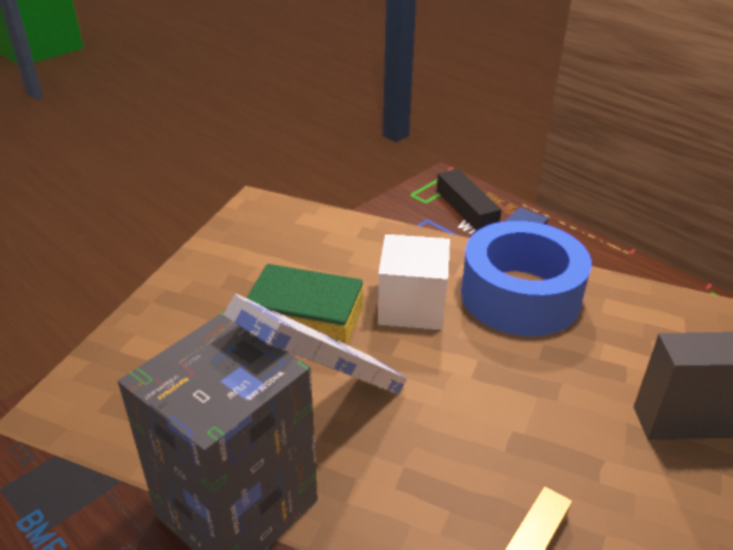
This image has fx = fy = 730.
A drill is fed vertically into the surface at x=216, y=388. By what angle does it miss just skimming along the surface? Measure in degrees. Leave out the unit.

90

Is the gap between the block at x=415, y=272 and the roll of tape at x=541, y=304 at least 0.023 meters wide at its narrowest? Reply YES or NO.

NO

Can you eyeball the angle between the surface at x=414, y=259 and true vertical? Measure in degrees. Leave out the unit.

90

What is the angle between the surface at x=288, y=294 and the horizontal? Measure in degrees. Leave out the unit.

0

